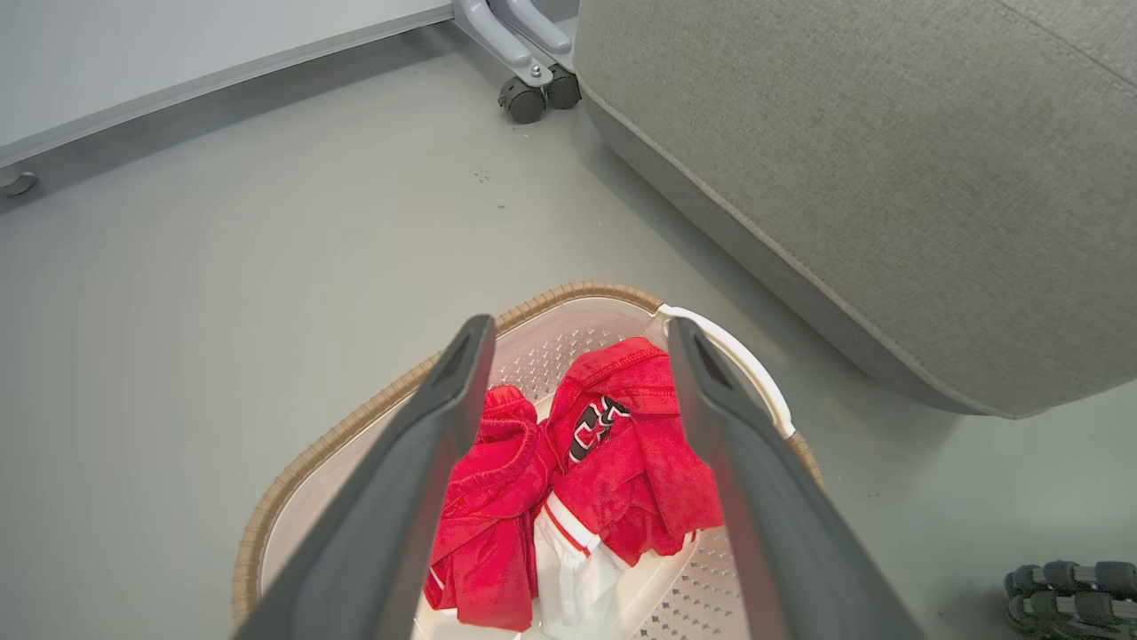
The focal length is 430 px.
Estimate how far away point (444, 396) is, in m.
0.08
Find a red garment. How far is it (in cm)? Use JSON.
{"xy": [633, 481], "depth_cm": 30.4}
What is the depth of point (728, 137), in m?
0.37
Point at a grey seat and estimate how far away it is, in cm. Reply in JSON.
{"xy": [886, 140], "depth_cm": 28.2}
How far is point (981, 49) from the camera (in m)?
0.23
